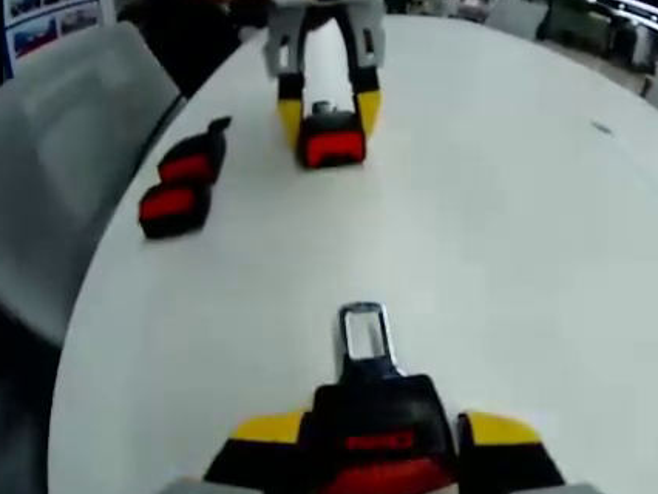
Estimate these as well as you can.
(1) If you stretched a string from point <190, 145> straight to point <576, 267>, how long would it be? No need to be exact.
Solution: 31 cm
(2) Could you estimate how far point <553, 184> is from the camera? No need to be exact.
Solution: 24 cm
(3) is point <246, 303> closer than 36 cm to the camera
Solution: yes
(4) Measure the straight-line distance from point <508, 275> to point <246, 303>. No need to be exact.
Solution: 15 cm
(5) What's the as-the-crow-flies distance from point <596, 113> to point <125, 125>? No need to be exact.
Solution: 71 cm
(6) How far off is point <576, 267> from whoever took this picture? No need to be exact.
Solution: 17 cm
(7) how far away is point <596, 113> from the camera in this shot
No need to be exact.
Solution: 39 cm
